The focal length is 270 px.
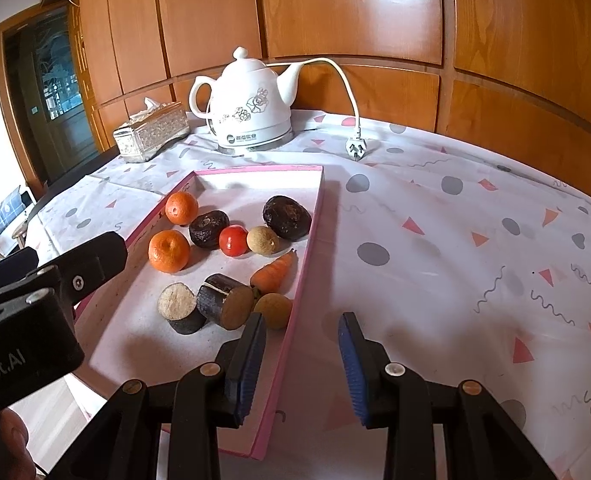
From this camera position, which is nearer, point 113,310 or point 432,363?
point 432,363

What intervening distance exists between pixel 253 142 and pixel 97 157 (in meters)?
0.664

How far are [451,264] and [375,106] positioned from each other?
0.369m

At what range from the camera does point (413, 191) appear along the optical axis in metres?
0.305

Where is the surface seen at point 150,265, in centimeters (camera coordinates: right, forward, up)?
(-15.1, 24.6, -2.6)

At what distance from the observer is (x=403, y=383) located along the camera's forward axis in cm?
6.7

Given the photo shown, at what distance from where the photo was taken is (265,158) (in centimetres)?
40.7

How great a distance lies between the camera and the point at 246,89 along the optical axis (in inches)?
15.16

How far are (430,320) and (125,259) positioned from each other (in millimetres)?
204

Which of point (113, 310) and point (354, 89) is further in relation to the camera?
point (354, 89)

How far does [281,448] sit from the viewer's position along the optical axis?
0.392ft

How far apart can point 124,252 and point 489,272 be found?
29.1 centimetres

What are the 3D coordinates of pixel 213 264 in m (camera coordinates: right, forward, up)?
(-0.076, 0.239, -0.023)

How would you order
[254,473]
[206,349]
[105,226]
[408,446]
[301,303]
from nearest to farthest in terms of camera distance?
[408,446]
[254,473]
[206,349]
[301,303]
[105,226]

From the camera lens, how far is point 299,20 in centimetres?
40.1

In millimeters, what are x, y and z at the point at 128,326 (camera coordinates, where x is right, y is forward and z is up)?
(-146, 189, -74)

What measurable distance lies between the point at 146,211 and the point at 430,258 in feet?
1.204

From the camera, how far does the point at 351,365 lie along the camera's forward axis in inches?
3.48

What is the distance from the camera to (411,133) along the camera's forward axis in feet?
1.359

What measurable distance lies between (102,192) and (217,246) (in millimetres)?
388

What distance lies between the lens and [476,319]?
0.172 meters

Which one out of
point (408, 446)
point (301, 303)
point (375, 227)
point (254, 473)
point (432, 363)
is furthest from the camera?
point (375, 227)

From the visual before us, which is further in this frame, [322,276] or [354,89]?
[354,89]
